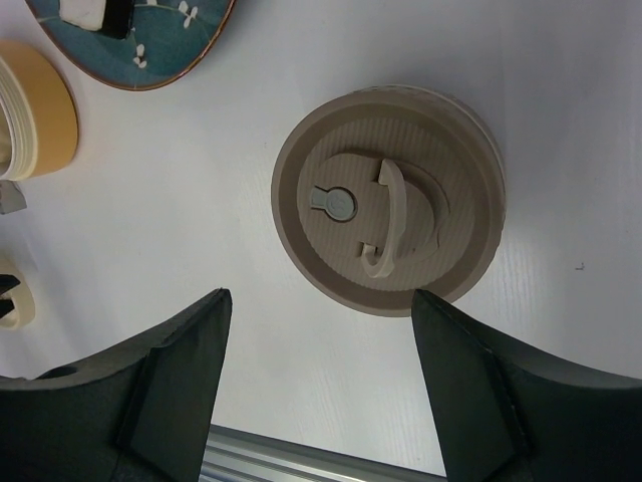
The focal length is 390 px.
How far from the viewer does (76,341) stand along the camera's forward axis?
510 mm

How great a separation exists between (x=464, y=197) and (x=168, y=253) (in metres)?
0.285

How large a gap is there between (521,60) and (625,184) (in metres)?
0.082

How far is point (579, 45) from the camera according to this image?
0.184 metres

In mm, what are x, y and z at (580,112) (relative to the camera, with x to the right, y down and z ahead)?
(127, -66, 193)

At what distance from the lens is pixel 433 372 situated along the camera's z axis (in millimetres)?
122

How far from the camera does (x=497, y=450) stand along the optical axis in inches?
3.03

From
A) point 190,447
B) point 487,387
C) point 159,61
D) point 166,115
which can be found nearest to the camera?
point 487,387

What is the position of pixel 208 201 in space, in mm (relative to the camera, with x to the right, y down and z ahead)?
(-95, -36, 320)

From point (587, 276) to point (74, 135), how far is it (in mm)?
415

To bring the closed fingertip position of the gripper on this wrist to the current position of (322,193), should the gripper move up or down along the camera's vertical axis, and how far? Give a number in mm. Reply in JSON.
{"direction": "up", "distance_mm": 46}

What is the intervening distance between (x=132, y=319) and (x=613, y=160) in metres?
0.447

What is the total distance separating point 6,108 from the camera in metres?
0.302

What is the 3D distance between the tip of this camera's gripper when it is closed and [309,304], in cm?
16.9

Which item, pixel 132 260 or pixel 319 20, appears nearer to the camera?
pixel 319 20

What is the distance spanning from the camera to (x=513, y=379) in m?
0.071

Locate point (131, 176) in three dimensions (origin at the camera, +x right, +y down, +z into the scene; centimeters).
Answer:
(-17.2, -6.2, 34.8)

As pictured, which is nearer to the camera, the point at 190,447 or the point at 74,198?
the point at 190,447

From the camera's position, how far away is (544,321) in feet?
0.786

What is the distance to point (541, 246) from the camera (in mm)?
224

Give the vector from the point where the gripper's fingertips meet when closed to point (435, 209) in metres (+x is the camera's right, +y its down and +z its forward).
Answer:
(0.053, -0.036, 0.032)

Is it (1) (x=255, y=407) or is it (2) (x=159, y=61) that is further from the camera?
(1) (x=255, y=407)

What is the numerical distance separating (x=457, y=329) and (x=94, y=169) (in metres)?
0.378

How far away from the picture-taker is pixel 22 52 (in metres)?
0.322

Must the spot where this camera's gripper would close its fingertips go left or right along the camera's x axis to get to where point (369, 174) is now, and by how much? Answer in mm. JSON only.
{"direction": "right", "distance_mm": 23}

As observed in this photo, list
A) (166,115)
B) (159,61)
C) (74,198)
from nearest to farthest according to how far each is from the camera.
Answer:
(159,61) < (166,115) < (74,198)

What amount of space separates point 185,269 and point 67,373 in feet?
0.996
